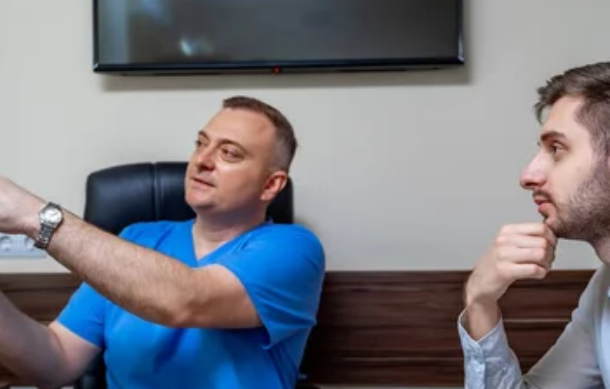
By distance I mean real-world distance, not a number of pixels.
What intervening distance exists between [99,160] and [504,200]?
3.94ft

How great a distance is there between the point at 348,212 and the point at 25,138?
998 mm

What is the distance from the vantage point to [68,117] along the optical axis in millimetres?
2583

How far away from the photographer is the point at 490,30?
247 centimetres

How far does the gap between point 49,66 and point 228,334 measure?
1260mm

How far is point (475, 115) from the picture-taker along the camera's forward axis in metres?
2.46

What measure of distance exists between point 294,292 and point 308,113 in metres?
0.86

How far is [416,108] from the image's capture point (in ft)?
8.13

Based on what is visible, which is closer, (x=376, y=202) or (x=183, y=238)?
(x=183, y=238)

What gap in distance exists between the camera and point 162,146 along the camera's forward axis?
2.54 meters

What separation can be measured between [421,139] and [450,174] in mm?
133

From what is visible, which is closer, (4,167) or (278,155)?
(278,155)

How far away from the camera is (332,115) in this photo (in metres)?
2.50

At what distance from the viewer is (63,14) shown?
2600 mm

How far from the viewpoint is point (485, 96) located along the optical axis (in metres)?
2.46

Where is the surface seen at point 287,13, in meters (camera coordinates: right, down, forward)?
(-0.05, -0.52, 2.48)

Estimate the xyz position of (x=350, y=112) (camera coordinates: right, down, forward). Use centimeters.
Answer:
(13, -24, 249)

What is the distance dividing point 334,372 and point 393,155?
0.66 meters

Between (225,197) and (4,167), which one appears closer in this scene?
(225,197)

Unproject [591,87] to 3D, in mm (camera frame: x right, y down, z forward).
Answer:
(425, -158, 1253)

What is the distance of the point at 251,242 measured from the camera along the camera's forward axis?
5.98 feet
